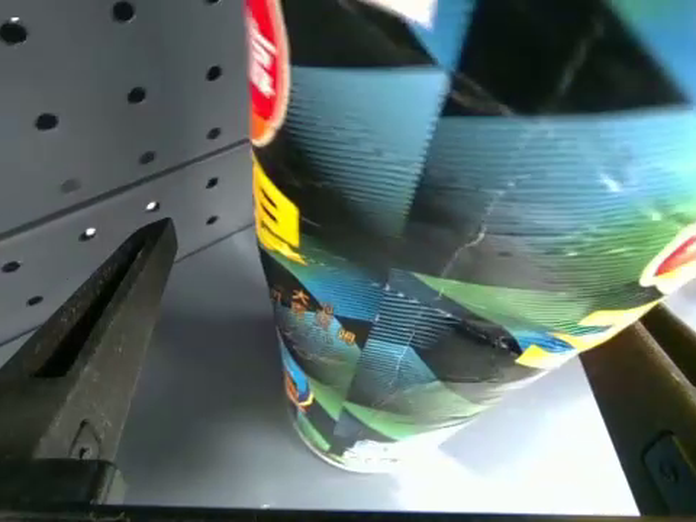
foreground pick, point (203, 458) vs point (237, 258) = point (203, 458)
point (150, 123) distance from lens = 0.144 metres
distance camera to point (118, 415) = 0.091 metres
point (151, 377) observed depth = 0.172 metres
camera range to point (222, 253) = 0.207 metres
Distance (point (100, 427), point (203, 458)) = 0.089 metres
